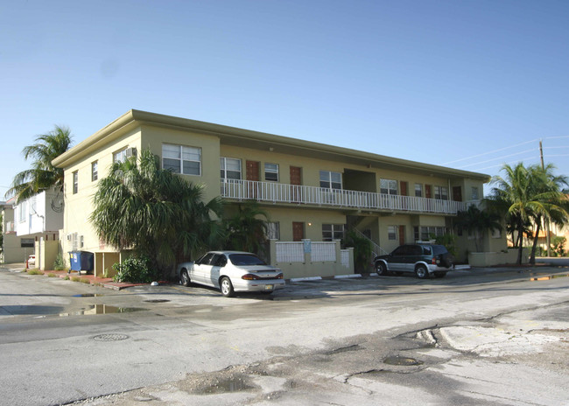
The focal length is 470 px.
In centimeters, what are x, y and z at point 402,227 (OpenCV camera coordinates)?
(795, 169, 3153)

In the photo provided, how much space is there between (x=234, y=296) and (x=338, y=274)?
9.07m

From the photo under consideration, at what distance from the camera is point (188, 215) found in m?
18.1

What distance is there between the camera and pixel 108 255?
21234 millimetres

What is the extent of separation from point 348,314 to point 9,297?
11529mm

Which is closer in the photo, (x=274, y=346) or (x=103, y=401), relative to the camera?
(x=103, y=401)

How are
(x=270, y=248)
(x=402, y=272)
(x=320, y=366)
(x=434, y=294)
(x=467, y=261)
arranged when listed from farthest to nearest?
(x=467, y=261)
(x=402, y=272)
(x=270, y=248)
(x=434, y=294)
(x=320, y=366)

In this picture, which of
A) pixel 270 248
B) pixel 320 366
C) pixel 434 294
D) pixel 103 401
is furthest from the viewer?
pixel 270 248

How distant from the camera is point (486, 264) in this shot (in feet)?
107

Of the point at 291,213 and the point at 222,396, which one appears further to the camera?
the point at 291,213

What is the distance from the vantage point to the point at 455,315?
11.4 metres

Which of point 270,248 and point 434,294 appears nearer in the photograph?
point 434,294

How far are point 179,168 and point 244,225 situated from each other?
3.77 meters

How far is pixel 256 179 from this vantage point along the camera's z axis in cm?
2458

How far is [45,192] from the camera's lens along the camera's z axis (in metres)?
28.1

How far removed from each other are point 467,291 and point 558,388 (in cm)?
1176

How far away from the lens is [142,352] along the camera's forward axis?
24.0 ft

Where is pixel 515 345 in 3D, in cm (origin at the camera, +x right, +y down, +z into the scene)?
(408, 252, 827)

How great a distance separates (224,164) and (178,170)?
3604 millimetres

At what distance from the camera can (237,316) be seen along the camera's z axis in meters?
11.4

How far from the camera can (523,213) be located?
3152cm

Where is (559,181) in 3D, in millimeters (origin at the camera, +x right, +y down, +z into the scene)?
(19184, -1494, 32531)

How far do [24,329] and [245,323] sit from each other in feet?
14.6
